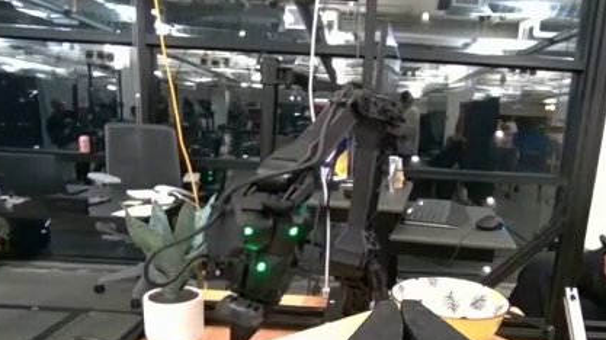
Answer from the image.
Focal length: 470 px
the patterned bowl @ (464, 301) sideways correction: Right 11 centimeters.
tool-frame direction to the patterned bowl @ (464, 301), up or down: Down.
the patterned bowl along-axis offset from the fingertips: 38 centimeters.
